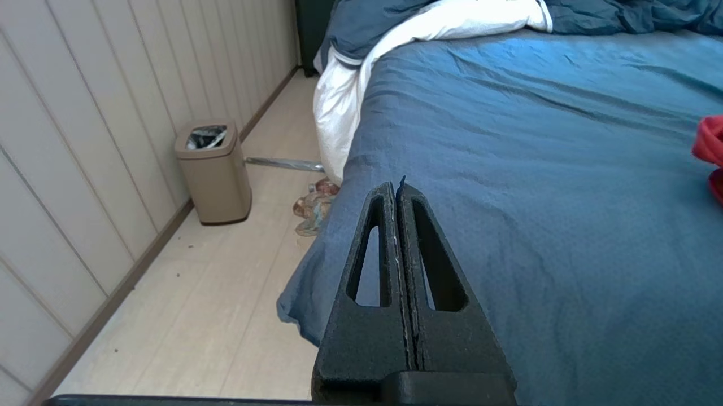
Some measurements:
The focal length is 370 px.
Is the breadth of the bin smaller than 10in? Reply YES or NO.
YES.

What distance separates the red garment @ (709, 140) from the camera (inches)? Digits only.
15.6

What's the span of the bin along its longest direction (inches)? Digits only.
11.8

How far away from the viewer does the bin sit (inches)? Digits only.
37.0

